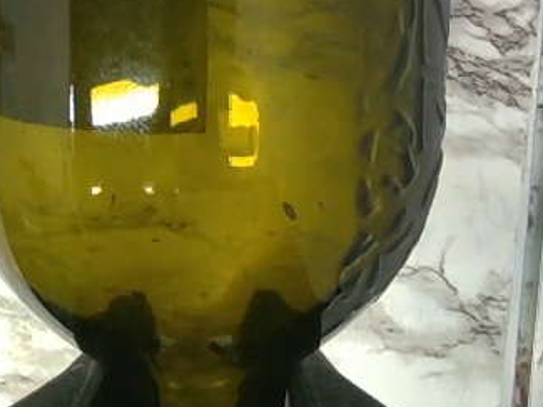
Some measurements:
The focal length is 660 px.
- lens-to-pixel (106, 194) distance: 8.1 cm.
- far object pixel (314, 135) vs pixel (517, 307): Pixel (517, 307).
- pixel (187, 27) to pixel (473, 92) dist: 25.3 cm.
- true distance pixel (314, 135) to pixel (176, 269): 2.4 cm.
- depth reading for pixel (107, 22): 7.7 cm.
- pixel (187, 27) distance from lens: 7.7 cm.
